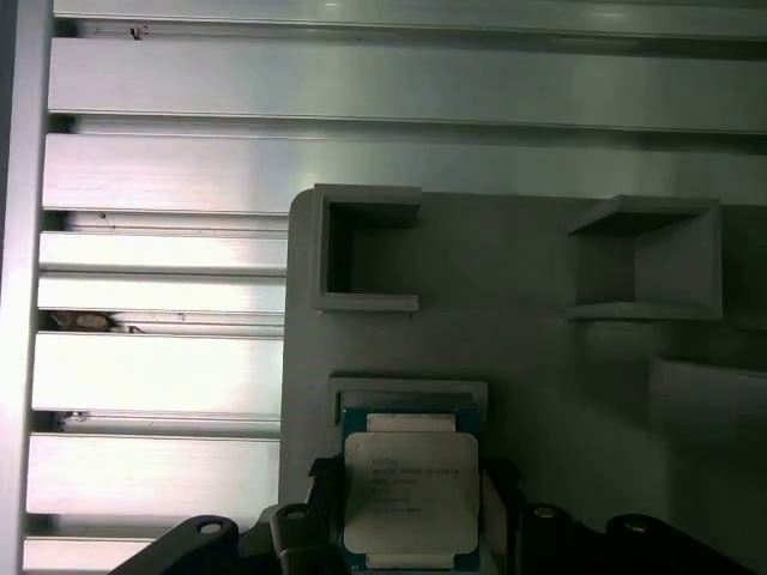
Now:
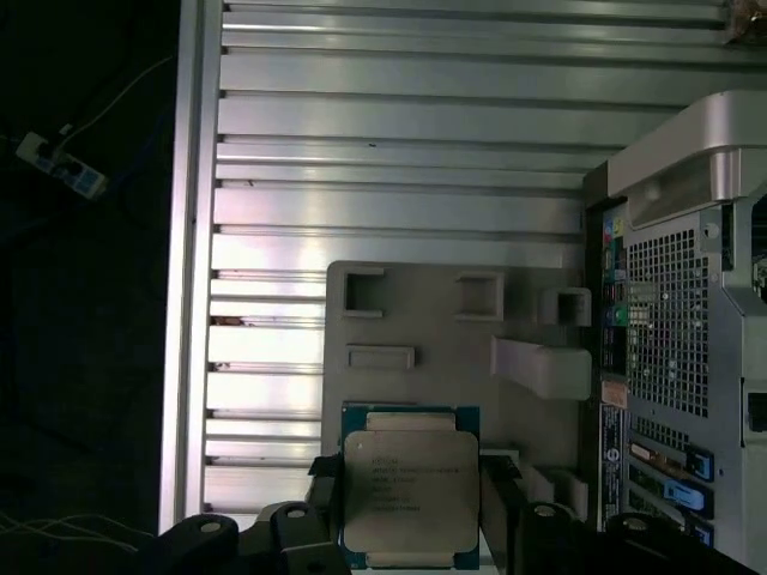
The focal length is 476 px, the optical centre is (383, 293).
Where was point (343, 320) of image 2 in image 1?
[324, 317]
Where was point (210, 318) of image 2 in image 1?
[39, 313]
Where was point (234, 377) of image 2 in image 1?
[92, 443]
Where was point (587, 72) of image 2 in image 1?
out of view
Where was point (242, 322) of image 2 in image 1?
[115, 324]
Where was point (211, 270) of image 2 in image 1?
[43, 211]
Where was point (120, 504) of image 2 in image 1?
hidden
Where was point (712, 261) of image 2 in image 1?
out of view
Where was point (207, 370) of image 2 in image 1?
[34, 429]
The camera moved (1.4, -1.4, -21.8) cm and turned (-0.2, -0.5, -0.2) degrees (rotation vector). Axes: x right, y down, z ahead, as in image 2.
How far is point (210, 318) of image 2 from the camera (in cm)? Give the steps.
Match in image 1: (39, 313)
Lens distortion: small
With the camera's turn undone = (39, 313) rotated by (0.2, 0.5, 0.2) degrees = (45, 310)
Shift in x = 45 - 210 = -165 px
Pixels from centre = 45 - 383 = -338 px
Depth = (focal length × move right - pixels from centre × move ahead) / shift = (476 × 1.4 - (-338) × (-21.8)) / (-165) = (666.4 - 7368.4) / (-165) = -6702 / (-165) = 40.6 cm
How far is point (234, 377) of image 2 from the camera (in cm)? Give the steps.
Match in image 1: (92, 443)
Lens distortion: small
With the camera's turn undone = (92, 443) rotated by (0.2, 0.5, 0.2) degrees = (97, 439)
Shift in x = 97 - 234 = -137 px
Pixels from centre = 97 - 383 = -286 px
Depth = (focal length × move right - pixels from centre × move ahead) / shift = (476 × 1.4 - (-286) × (-21.8)) / (-137) = (666.4 - 6234.8) / (-137) = -5568.4 / (-137) = 40.6 cm
